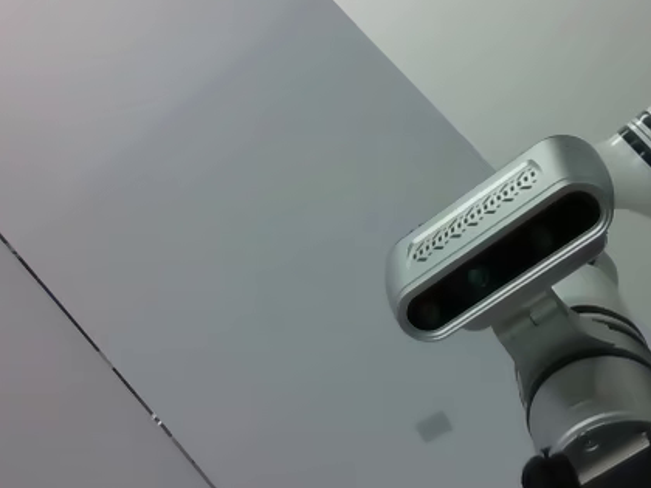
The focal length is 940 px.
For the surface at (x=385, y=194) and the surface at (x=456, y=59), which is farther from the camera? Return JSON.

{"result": "surface at (x=456, y=59)"}

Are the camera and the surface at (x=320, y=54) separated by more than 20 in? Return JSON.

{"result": true}

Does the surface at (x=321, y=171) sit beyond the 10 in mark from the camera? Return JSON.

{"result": true}

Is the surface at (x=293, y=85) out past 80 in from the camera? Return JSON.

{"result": false}

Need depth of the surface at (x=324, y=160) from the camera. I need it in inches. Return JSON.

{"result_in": 35.9}

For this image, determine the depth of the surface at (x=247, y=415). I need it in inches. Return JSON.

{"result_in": 35.5}

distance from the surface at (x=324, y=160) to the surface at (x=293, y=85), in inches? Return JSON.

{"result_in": 3.1}

